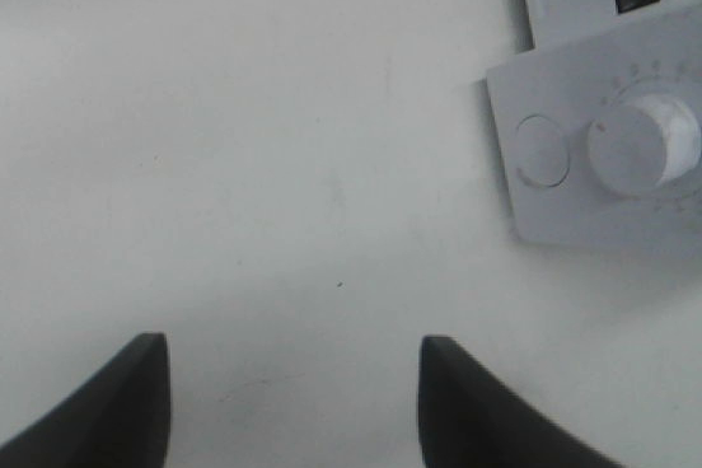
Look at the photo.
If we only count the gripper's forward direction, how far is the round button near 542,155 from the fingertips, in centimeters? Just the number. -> 20.2
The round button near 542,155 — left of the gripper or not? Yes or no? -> No.
